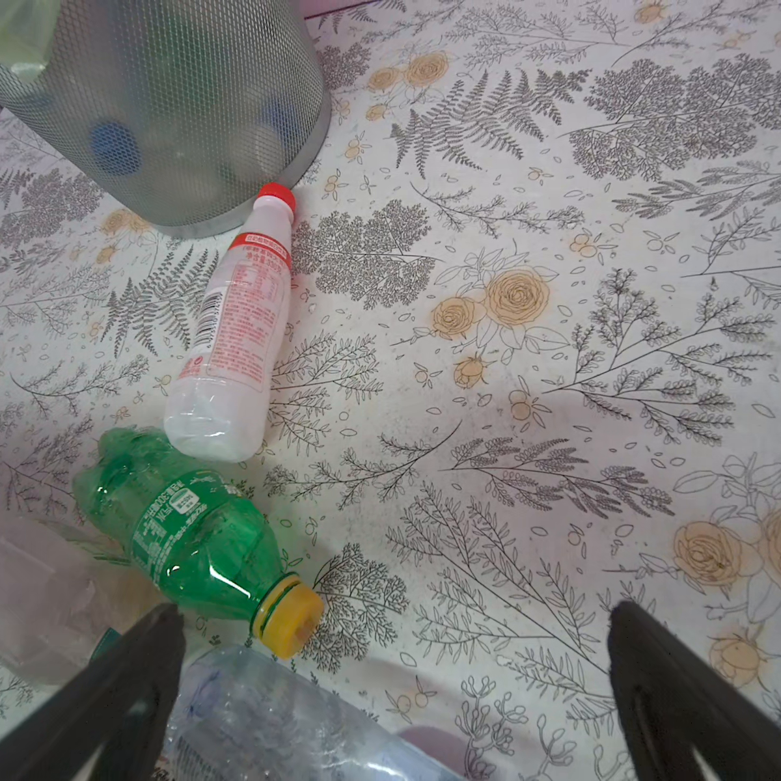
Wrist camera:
If the photo were mistakenly rotated 180 degrees and then flipped left-to-right, which side of centre would the red cap located at (271,188) be on, left or right?
A. right
B. left
Answer: B. left
Hit the red cap located at (271,188) sideways toward the nearest side edge of the frame. Which way is that, left or right?
A. left
B. right
Answer: A. left
Suppose a haze effect is added that grows stronger toward the top of the picture; which of the bottle located at (219,392) or the yellow cap located at (288,614) looks hazier?
A. the bottle
B. the yellow cap
Answer: A. the bottle
In the picture, is moving to the bottle located at (219,392) from the centre a move away from or towards the left edge?
A. away from
B. towards
Answer: B. towards
